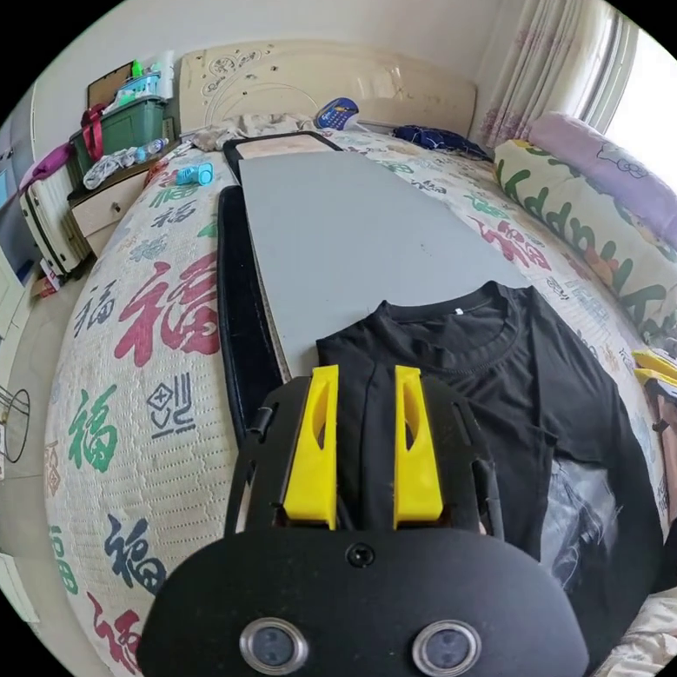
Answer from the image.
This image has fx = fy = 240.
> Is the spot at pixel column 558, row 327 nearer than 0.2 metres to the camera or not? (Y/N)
N.
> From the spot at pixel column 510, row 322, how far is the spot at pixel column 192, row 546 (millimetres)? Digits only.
559
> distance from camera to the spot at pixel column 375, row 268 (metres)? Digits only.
0.426
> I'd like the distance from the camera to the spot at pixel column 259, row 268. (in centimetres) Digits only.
41.2
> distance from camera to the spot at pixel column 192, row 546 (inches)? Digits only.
6.9
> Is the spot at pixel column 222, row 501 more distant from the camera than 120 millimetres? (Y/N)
Y.
